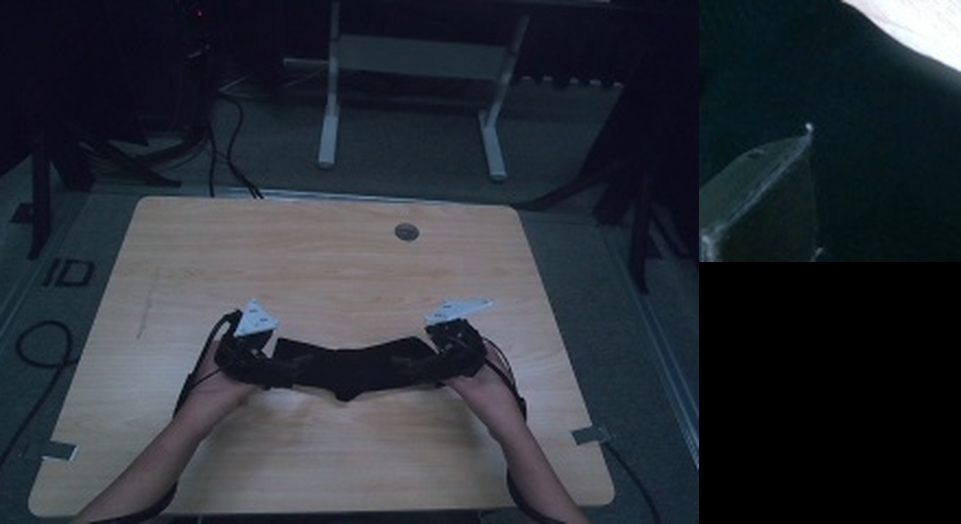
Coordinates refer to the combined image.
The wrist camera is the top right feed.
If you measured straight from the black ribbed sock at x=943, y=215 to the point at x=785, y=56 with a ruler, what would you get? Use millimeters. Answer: From the black ribbed sock at x=943, y=215 to the point at x=785, y=56 it is 78 mm.
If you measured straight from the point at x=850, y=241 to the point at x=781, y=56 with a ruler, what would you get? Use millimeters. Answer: From the point at x=850, y=241 to the point at x=781, y=56 it is 71 mm.
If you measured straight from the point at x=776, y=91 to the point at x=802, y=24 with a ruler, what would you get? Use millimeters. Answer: From the point at x=776, y=91 to the point at x=802, y=24 it is 27 mm.
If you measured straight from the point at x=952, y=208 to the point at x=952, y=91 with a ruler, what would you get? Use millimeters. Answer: From the point at x=952, y=208 to the point at x=952, y=91 it is 37 mm.
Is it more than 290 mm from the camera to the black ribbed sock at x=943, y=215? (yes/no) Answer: No
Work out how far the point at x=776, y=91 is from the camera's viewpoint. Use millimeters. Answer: Looking through the camera, the point at x=776, y=91 is about 177 mm away.
